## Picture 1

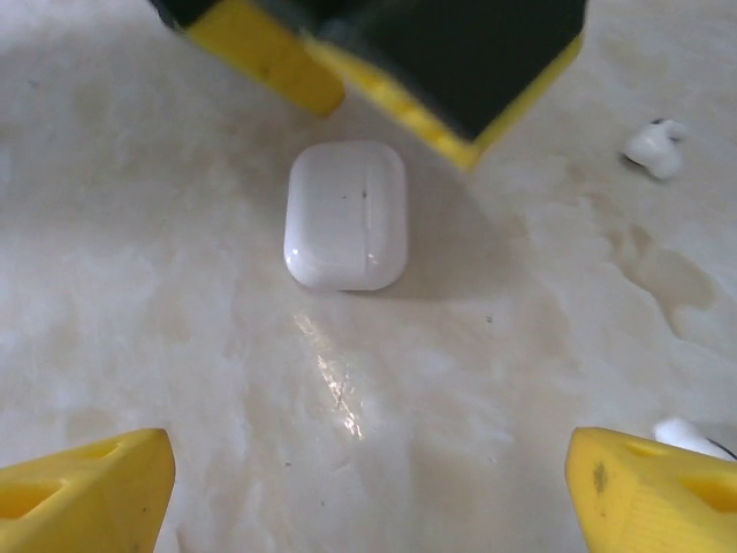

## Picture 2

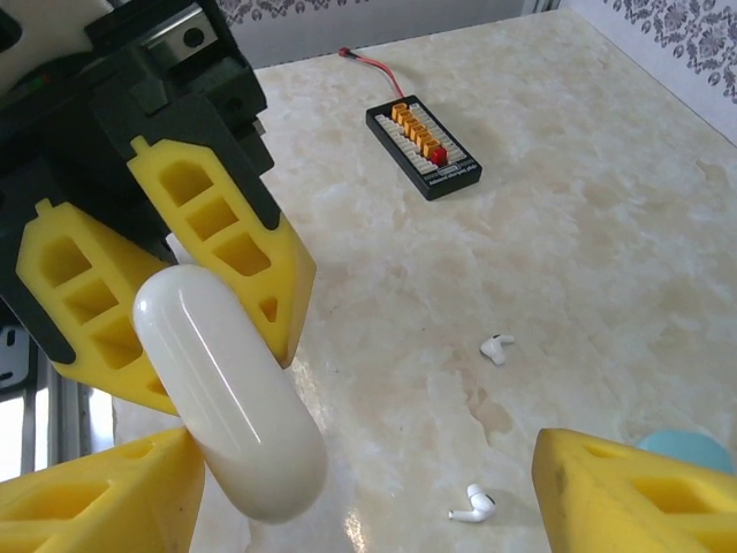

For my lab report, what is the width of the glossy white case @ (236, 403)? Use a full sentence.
Width-wise, the glossy white case @ (236, 403) comes in at 0.021 m.
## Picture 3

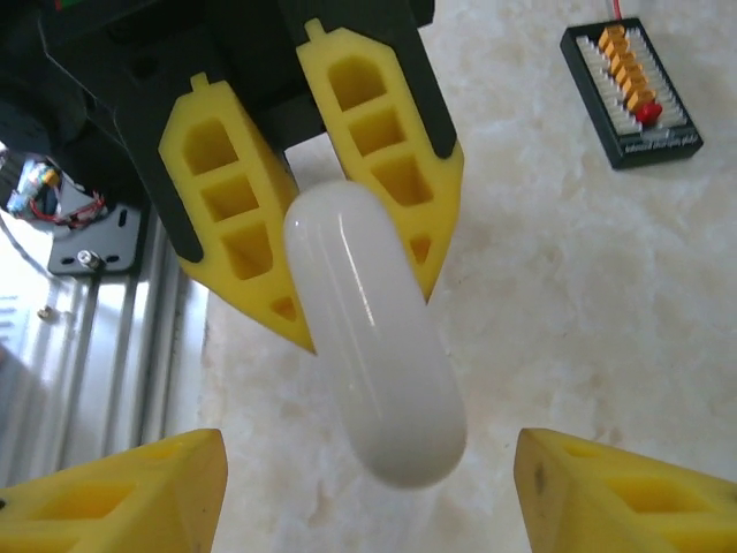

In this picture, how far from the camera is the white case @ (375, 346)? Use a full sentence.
In this image, the depth of the white case @ (375, 346) is roughly 0.074 m.
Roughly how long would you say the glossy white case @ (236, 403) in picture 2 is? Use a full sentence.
Physically, the glossy white case @ (236, 403) in picture 2 is about 0.057 m in length.
